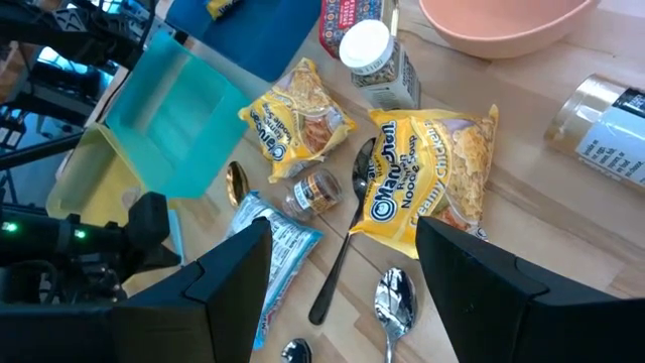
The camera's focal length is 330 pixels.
The depth of the spot at pixel 439,204 is 268 millimetres.
Measured from the camera, the spot at pixel 567,86 is 281 millimetres away.
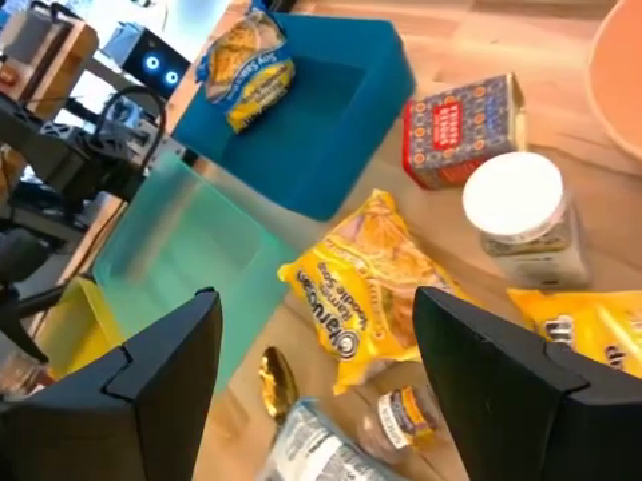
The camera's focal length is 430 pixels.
The depth of the spot at pixel 169,215 is 589 millimetres.
Measured from the camera, the spot at pixel 496,356 is 75 millimetres away.
